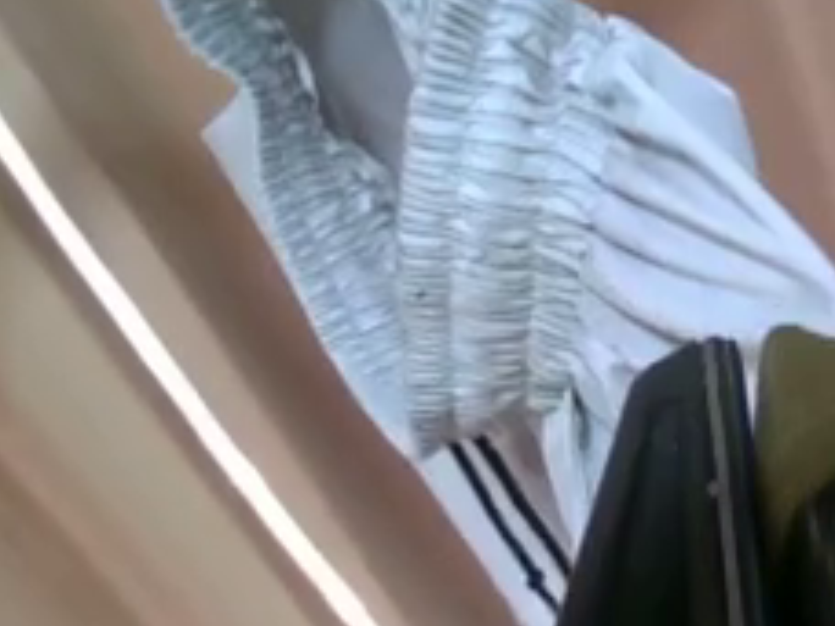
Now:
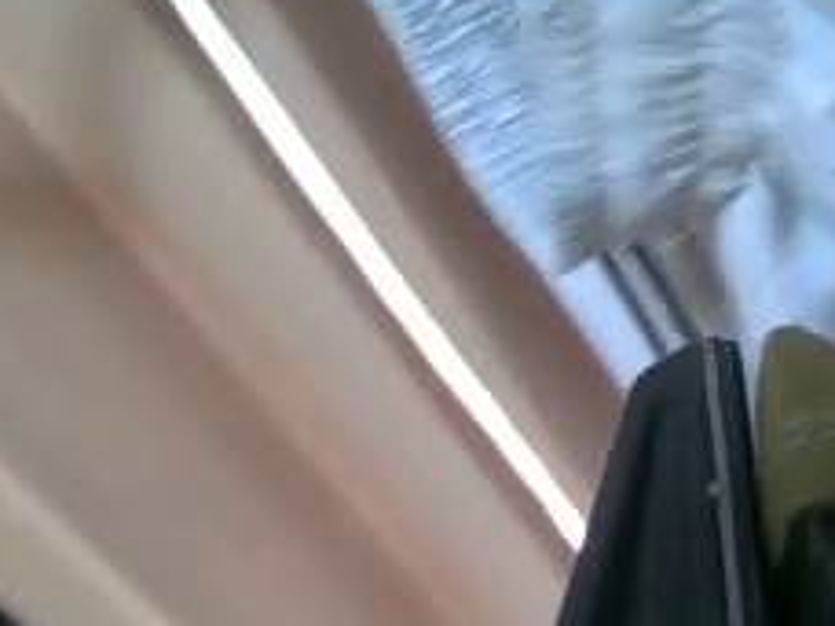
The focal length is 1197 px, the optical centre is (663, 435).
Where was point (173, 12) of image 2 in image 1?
[37, 219]
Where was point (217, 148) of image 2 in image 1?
[72, 335]
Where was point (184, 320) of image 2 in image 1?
[32, 491]
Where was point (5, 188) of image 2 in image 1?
out of view
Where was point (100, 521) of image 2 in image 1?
out of view
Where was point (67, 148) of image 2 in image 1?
out of view
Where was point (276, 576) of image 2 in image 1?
out of view
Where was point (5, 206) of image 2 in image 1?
out of view
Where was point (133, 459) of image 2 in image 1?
out of view
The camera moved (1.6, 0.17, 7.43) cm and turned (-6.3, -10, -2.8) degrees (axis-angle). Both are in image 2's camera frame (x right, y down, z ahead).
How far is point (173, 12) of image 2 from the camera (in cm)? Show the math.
Same point in image 1: (37, 219)
Lens distortion: small
Without the rotation = (37, 219) rotated by (6.3, 10, 2.8) degrees = (284, 76)
Disparity in x = 284 - 173 = 111 px
Pixels from centre = 284 - 663 = -379 px
Depth = (focal length * move right - pixels from centre * move ahead) / disparity = (1197 * 1.6 - (-379) * 7.43) / 111 = (1915.2 - (-2815.97)) / 111 = 4731.17 / 111 = 42.6 cm
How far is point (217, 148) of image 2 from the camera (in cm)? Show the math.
Same point in image 1: (72, 335)
Lens distortion: small
Without the rotation = (72, 335) rotated by (6.3, 10, 2.8) degrees = (315, 189)
Disparity in x = 315 - 217 = 98 px
Pixels from centre = 315 - 663 = -348 px
Depth = (focal length * move right - pixels from centre * move ahead) / disparity = (1197 * 1.6 - (-348) * 7.43) / 98 = (1915.2 - (-2585.64)) / 98 = 4500.84 / 98 = 45.9 cm
